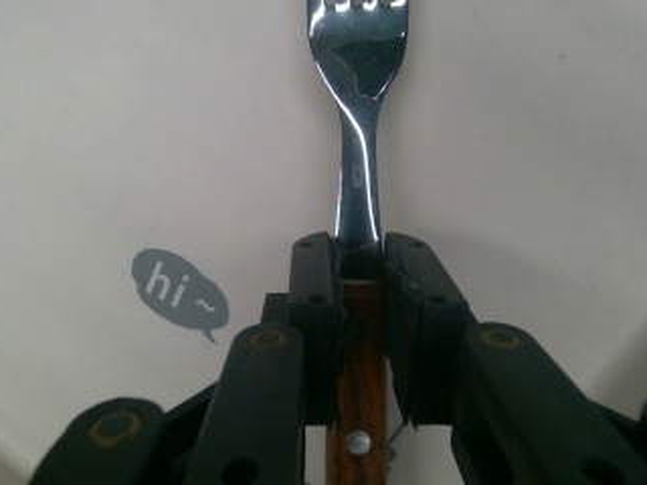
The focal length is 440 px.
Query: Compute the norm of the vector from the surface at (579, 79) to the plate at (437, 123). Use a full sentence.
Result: I can't tell, because I don't see any plate.
Query: Estimate the distance from the camera to the fork. Use a full sentence.
Result: From the lens, the fork is about 3.7 in away.
Query: In this photo, does the surface at (273, 49) lie less than 9 in from the point the shot was taken from? (yes/no)
Result: Yes
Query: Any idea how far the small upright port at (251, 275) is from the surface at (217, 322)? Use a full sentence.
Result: I don't see the small upright port anywhere in the frame.
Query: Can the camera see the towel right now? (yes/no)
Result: No
